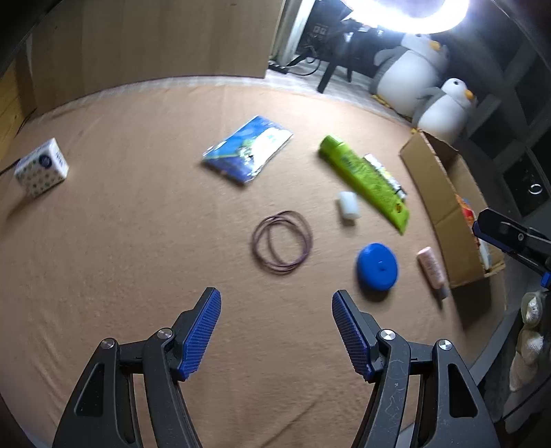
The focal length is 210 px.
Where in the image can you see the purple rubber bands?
(282,246)

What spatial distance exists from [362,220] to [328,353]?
14.7 cm

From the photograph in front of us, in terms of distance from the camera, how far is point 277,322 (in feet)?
0.529

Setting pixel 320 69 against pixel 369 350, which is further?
pixel 320 69

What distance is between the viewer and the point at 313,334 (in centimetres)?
16.3

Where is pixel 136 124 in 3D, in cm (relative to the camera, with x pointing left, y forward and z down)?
(19.0, 21.2, -15.0)

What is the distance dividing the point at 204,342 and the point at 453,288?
0.331 m

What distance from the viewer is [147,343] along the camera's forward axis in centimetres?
6.4

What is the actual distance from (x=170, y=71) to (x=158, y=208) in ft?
0.997

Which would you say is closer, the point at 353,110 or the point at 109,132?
the point at 109,132

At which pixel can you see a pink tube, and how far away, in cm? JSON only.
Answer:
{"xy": [431, 267], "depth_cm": 21.0}

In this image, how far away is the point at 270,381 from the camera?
139 millimetres

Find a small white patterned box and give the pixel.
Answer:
(41, 167)

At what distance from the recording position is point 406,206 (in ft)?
0.859

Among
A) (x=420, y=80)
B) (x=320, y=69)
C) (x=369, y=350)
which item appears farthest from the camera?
(x=320, y=69)

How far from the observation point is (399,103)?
15.68 inches

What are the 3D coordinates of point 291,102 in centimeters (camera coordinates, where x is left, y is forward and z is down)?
(-2.4, 30.1, -22.0)

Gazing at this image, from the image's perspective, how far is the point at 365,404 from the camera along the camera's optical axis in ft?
0.464

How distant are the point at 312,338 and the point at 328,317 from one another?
0.023m

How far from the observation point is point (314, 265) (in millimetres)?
191
